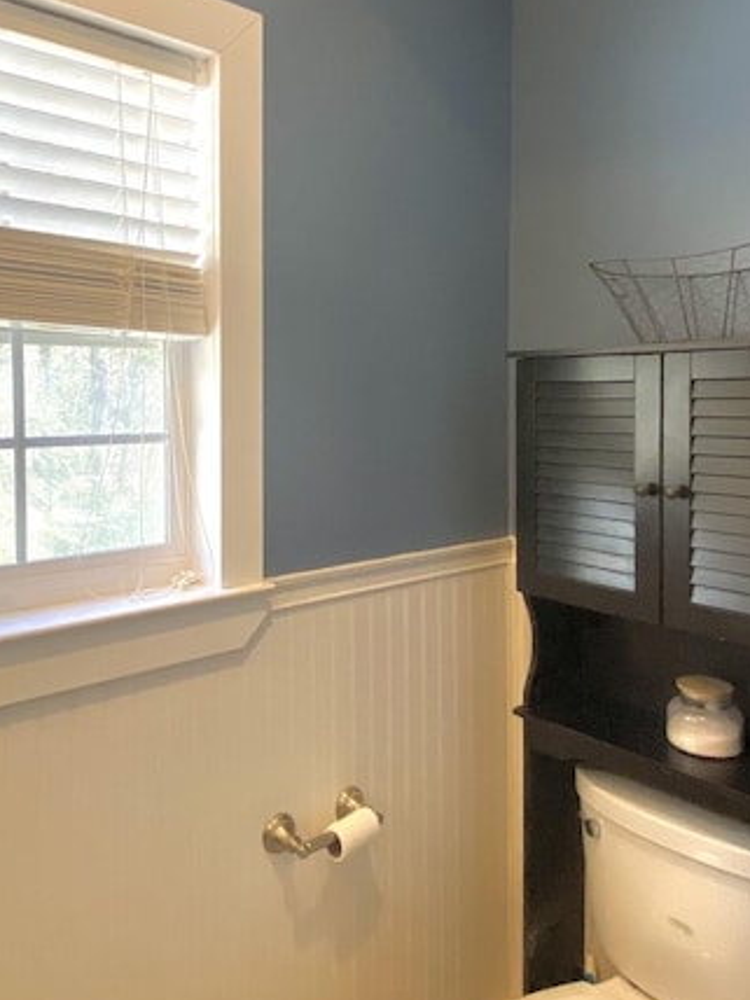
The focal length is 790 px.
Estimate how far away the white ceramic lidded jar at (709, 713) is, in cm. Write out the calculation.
Edges: (704, 675), (704, 761)
Actual span: about 14.2 cm
Span in the image = 761 - 675 = 86 px
Depth = focal length * actual span / span in the image = 790 * 14.2 / 86 = 130.4 cm
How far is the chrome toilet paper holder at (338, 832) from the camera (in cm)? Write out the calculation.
Edges: (265, 853), (379, 812)
Actual span: about 20.3 cm
Span in the image = sqrt((379 - 265)^2 + (853 - 812)^2) = 121 px
Depth = focal length * actual span / span in the image = 790 * 20.3 / 121 = 132.5 cm
